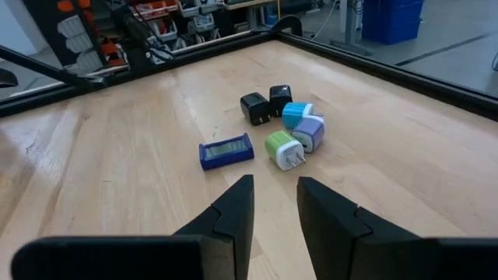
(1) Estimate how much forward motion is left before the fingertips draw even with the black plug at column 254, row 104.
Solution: The black plug at column 254, row 104: 241 millimetres.
